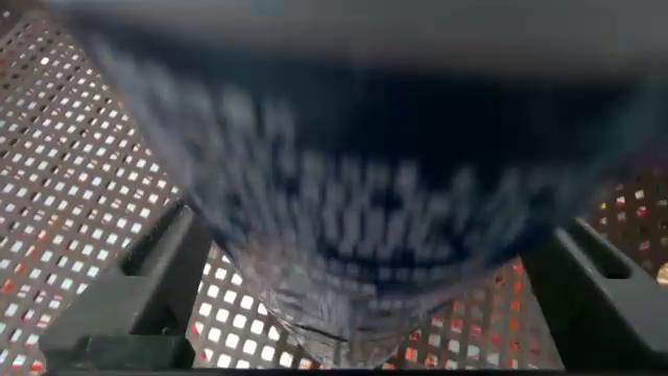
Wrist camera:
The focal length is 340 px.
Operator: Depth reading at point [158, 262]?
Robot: 8.5 cm
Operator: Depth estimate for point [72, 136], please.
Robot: 26.0 cm
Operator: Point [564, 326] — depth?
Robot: 8.8 cm
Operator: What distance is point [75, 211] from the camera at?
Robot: 23.8 cm
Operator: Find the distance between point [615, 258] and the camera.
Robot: 8.4 cm
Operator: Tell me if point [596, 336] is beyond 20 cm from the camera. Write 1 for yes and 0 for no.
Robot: 0
